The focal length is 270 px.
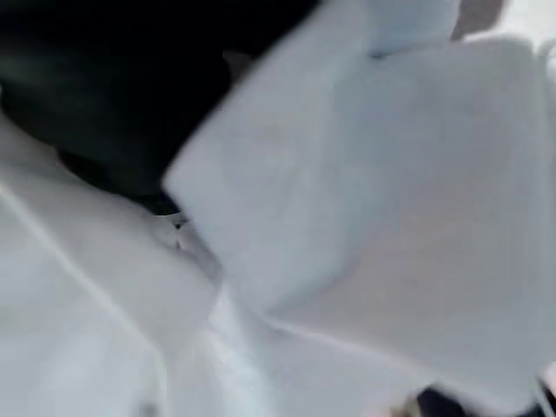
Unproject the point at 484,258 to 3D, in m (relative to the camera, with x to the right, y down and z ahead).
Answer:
(0.074, 0.012, 0.092)

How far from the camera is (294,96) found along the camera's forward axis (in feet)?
0.28

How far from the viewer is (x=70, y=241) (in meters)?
0.09

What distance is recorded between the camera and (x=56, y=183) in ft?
0.30

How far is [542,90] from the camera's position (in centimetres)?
9.1

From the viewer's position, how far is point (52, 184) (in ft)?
0.29

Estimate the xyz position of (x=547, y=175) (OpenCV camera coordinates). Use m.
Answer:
(0.092, -0.015, 0.089)

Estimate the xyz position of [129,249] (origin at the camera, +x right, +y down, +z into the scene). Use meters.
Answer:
(-0.048, 0.010, 0.098)

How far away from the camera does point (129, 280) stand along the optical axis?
3.90 inches

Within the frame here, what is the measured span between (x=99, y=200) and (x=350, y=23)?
0.332 ft

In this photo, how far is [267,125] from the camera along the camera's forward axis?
8.5 centimetres

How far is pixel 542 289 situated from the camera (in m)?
0.09

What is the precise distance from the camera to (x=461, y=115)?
0.10m

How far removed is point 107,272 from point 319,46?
10.1 centimetres

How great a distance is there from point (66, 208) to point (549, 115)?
16.5 centimetres

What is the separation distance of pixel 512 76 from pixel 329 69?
0.208 ft
